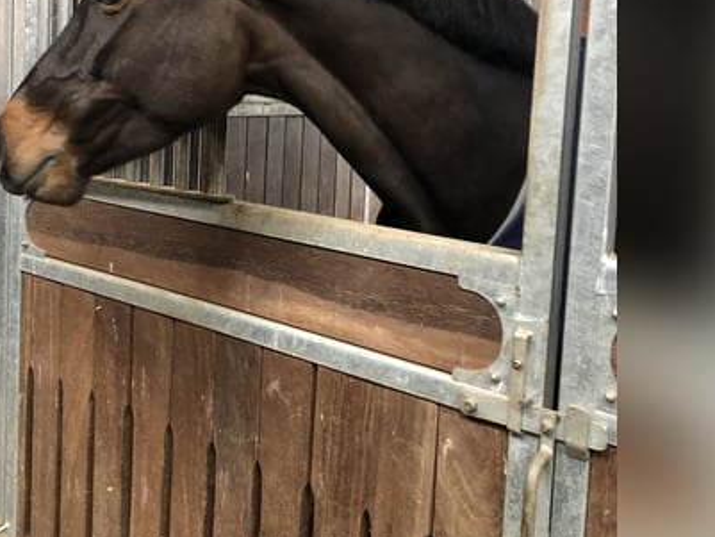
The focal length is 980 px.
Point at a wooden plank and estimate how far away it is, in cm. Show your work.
Location: (279, 280)
Opposite edges: (29, 216), (496, 338)
Span in the image = sqrt((496 - 29)^2 + (338 - 216)^2) = 483 px
Real span ≈ 82.0 cm
Distance from the camera = focal length * real span / span in the image = 980 * 82.0 / 483 = 166.4 cm
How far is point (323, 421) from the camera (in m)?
1.624
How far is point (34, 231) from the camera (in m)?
2.156
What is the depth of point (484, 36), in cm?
174.3
